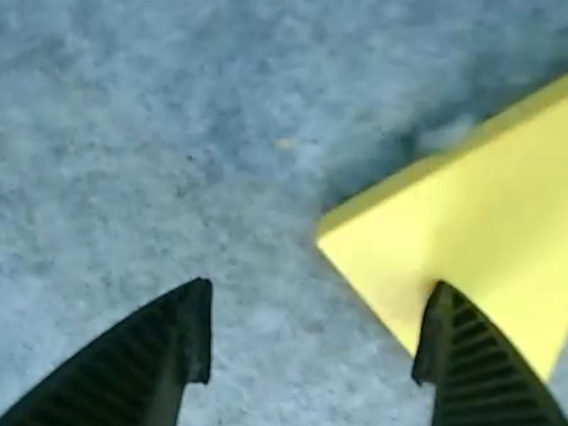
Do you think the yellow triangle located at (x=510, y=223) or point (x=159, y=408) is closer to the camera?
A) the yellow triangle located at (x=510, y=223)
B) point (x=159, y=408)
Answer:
B
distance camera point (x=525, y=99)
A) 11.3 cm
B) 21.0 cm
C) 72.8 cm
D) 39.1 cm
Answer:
A
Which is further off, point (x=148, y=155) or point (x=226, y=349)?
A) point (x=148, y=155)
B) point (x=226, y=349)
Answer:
B
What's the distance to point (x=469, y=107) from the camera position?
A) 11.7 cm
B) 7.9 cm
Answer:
A
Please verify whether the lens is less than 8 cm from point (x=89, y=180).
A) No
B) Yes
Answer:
A
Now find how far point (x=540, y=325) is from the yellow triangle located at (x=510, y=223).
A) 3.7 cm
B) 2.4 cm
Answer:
B
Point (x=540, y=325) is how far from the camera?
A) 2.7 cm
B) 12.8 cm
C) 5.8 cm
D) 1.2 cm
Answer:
B
